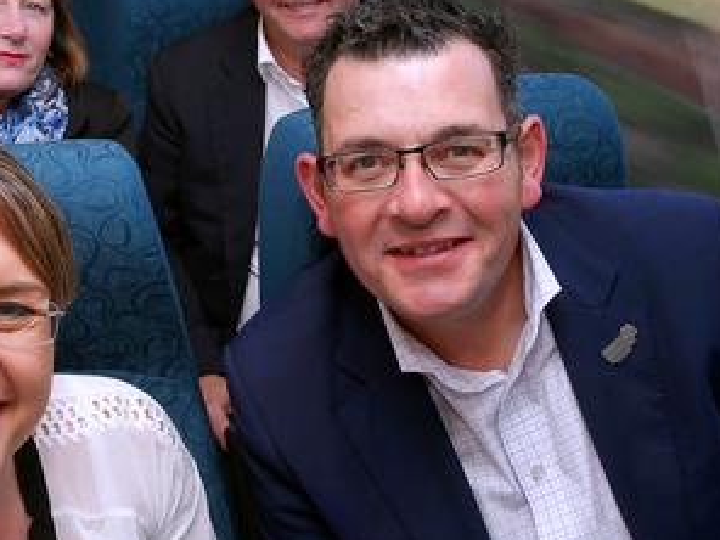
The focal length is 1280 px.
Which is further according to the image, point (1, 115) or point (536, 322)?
point (1, 115)

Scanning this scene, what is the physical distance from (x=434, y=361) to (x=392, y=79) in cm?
29

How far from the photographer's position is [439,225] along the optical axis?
125 centimetres

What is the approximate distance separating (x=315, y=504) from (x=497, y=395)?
0.72 feet

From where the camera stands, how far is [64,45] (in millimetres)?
2322

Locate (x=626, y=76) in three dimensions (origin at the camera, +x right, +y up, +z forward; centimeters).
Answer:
(46, 34, 227)

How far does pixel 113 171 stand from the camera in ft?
4.53

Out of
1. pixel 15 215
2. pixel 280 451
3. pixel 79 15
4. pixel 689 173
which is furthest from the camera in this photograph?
pixel 79 15

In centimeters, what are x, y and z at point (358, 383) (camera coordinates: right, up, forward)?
(0, -12, 134)

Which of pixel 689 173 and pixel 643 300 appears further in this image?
pixel 689 173

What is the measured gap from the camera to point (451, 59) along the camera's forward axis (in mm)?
1278

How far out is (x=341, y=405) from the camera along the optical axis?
1330 mm

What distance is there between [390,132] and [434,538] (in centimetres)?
42

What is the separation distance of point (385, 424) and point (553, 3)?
1403mm

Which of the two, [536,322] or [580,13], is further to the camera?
[580,13]

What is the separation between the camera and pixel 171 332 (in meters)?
1.44

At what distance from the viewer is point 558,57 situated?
250cm

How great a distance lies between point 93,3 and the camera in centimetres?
341

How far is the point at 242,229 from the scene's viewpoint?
7.10ft

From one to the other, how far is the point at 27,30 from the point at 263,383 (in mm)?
1106

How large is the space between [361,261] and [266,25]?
1.04m

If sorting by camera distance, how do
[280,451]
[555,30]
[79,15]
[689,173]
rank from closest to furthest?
[280,451] → [689,173] → [555,30] → [79,15]

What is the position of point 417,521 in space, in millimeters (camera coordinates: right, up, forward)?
(58, -258, 1310)
